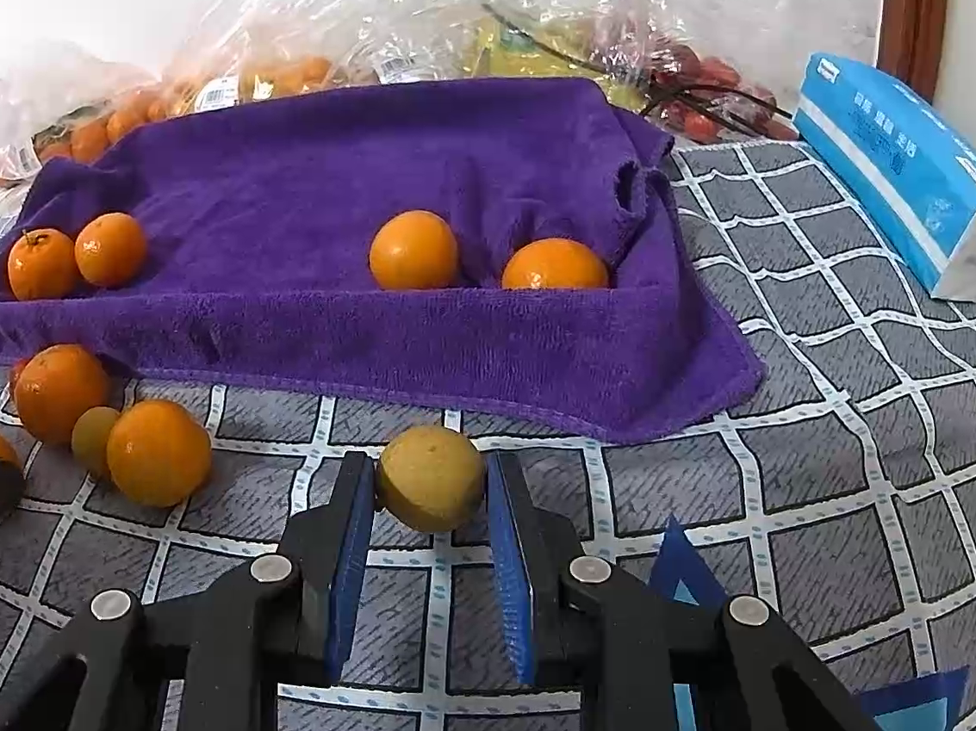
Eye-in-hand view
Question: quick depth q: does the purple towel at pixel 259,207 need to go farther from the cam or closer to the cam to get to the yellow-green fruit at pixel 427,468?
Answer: Closer

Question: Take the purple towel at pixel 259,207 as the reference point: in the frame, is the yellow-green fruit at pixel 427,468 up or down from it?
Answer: Down

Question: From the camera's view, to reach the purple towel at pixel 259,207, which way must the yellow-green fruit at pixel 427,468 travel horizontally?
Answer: Left

